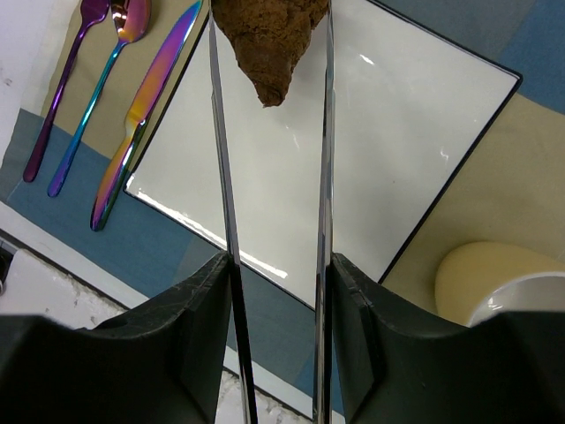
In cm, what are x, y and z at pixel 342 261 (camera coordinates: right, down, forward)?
(2.4, 1.9, 12.9)

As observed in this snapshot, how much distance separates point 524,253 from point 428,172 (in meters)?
0.079

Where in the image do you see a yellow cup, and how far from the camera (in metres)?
(503, 283), 0.171 metres

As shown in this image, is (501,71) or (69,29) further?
(69,29)

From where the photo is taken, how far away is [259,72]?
7.46 inches

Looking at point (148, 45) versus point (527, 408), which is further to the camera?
point (148, 45)

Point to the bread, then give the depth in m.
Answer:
(269, 45), 0.185 m

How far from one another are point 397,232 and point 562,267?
10.3cm

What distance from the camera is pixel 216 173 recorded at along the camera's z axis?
0.280 m

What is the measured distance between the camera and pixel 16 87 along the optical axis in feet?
1.025

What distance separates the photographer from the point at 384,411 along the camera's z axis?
0.069 meters

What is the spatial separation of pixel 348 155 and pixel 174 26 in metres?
0.172

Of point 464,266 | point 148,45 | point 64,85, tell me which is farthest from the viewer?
point 64,85

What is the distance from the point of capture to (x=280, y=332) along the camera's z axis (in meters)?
0.300

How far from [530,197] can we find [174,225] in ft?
0.909

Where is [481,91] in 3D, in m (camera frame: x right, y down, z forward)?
(0.134, -0.079, 0.228)

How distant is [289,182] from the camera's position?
0.886 feet

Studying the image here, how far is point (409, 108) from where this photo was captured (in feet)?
0.800

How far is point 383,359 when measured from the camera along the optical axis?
6.4cm
